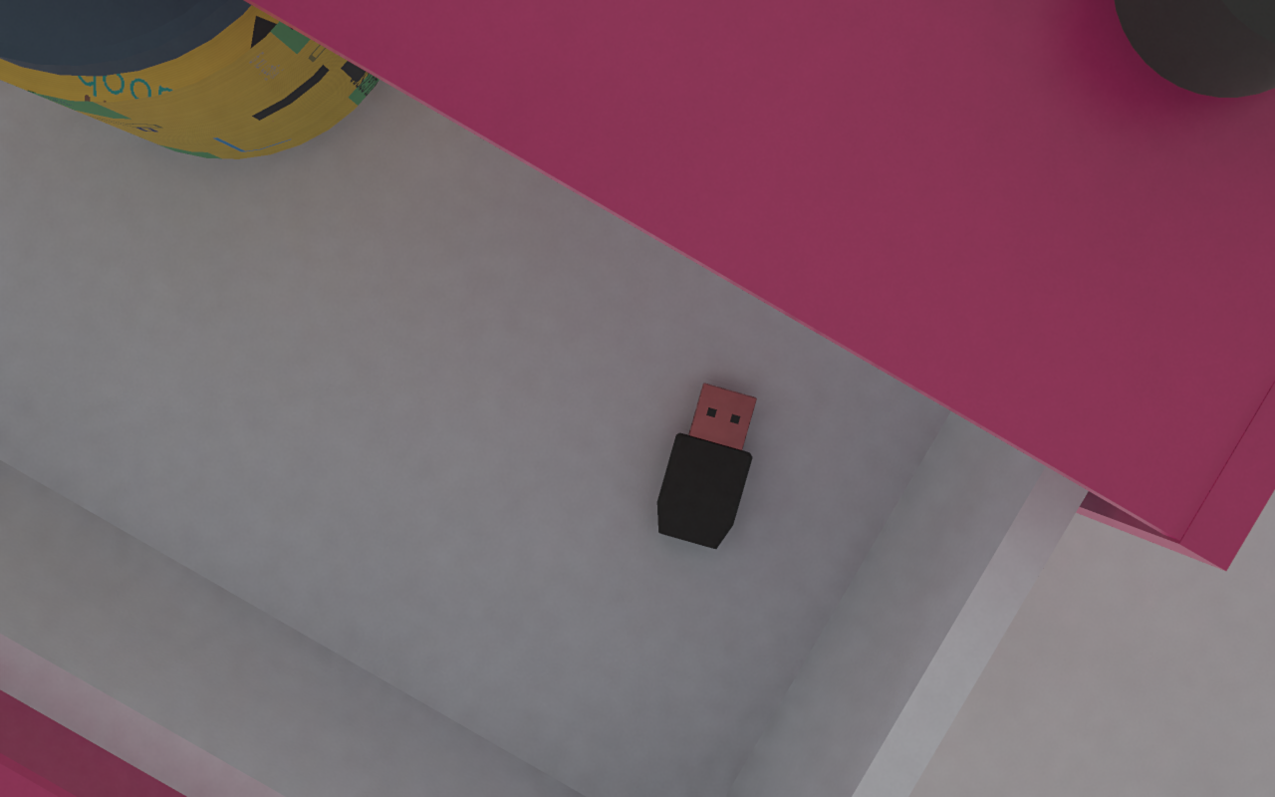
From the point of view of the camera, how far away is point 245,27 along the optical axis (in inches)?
11.38

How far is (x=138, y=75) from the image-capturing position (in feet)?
0.947

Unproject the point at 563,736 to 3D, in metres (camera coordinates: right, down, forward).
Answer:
(-0.016, 0.075, 0.394)

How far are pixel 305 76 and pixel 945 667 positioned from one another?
6.21 inches

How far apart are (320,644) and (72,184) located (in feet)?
0.375

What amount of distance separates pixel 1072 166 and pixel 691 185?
5.4 centimetres

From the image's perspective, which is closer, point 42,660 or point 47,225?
point 42,660

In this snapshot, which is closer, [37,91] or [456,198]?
[37,91]

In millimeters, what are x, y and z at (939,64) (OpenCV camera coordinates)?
(43, -47, 252)

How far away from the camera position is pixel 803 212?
0.828ft

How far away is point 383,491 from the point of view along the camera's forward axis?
39.2 cm

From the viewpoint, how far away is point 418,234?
15.36 inches

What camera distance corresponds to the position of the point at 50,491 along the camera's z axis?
390 mm

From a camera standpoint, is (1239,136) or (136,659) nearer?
(1239,136)

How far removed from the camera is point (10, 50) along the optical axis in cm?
27.3

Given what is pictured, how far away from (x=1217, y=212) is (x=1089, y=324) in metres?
0.024

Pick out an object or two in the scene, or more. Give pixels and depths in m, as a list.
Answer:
- plug [707,469]: 0.383 m

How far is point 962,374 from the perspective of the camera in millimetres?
253
